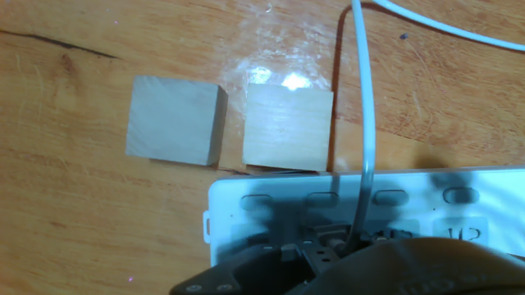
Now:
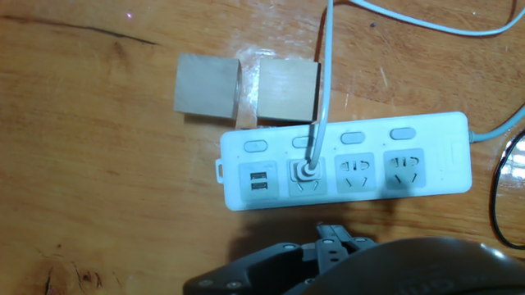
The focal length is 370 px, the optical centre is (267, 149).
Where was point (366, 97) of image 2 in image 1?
[392, 132]
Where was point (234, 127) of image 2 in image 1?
[216, 168]
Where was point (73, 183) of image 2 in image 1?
[7, 237]
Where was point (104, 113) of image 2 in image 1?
[47, 147]
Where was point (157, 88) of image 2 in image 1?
[117, 115]
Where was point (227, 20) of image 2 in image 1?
[210, 28]
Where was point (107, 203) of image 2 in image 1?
[50, 264]
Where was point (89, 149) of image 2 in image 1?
[28, 194]
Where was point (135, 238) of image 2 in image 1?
out of view
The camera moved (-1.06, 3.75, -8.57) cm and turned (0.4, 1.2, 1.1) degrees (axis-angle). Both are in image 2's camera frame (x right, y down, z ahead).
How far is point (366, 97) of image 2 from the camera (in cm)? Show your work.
Same point in image 1: (392, 132)
Lens distortion: small
Corrected for the turn = (392, 132) rotated by (-0.4, -1.2, -1.1) degrees = (383, 132)
Disparity in y = 132 − 97 = 35 px
Pixels from centre = 132 − 149 = -17 px
Depth = (focal length × move down − pixels from centre × move ahead) / disparity = (370 × 3.75 − (-17) × (-8.57)) / 35 = (1387.5 − 145.69) / 35 = 1241.81 / 35 = 35.5 cm
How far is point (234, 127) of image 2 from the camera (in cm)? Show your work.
Same point in image 1: (216, 168)
Lens distortion: small
Corrected for the turn = (216, 168) rotated by (-0.4, -1.2, -1.1) degrees = (208, 172)
Disparity in y = 172 − 127 = 45 px
Pixels from centre = 172 − 149 = 23 px
Depth = (focal length × move down − pixels from centre × move ahead) / disparity = (370 × 3.75 − 23 × (-8.57)) / 45 = (1387.5 − (-197.11)) / 45 = 1584.61 / 45 = 35.2 cm
